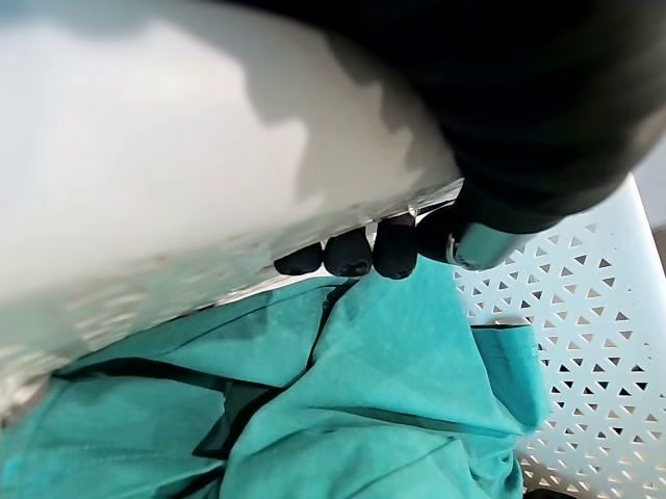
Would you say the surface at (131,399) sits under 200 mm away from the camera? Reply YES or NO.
YES
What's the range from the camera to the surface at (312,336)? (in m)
0.162 m
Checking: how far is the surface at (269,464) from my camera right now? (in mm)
132 mm
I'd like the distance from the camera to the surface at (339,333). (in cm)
16.7 cm
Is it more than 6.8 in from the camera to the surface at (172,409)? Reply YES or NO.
NO
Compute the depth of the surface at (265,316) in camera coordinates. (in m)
0.155 m
